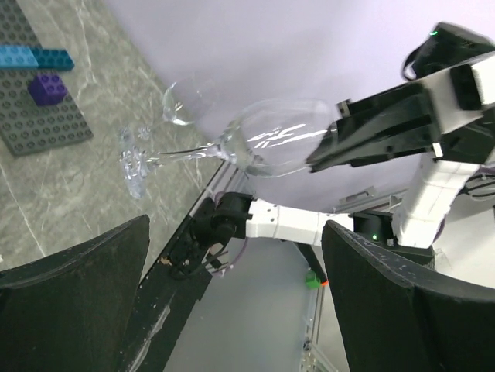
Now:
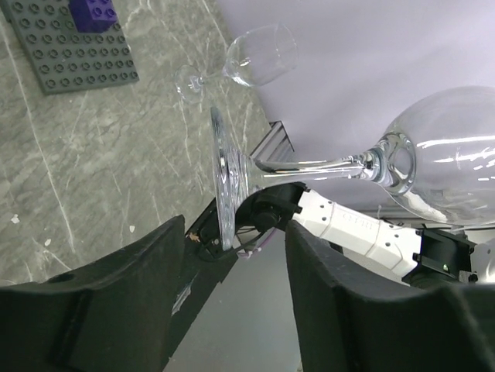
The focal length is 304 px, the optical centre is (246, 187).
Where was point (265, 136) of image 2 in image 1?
[218, 169]
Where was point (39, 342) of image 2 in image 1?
on the gripper
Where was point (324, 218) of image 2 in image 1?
[272, 219]
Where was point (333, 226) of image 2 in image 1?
[281, 224]
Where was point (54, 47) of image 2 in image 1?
[19, 120]
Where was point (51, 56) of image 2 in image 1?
[17, 126]
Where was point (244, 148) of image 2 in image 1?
[200, 181]
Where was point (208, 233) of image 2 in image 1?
[178, 256]
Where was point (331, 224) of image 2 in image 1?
[279, 223]
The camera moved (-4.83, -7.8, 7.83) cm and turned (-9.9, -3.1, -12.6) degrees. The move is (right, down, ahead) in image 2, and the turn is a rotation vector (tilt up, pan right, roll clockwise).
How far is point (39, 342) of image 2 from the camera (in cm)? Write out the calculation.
Same point in image 1: it moves with the camera, so can't triangulate
Depth: about 5.2 cm
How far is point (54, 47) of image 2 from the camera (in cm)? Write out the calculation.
Same point in image 1: (19, 120)
Lens distortion: small
With the camera's turn undone = (19, 120) rotated by (9.9, 3.1, 12.6) degrees = (55, 17)
Shift in y = 17 - 47 = -30 px
Pixels from centre = 17 - 187 = -170 px
Depth = (focal length * move down - pixels from centre * move ahead) / shift = (304 * (-7.8) - (-170) * 7.83) / (-30) = (-2371.2 - (-1331.1)) / (-30) = -1040.1 / (-30) = 34.7 cm
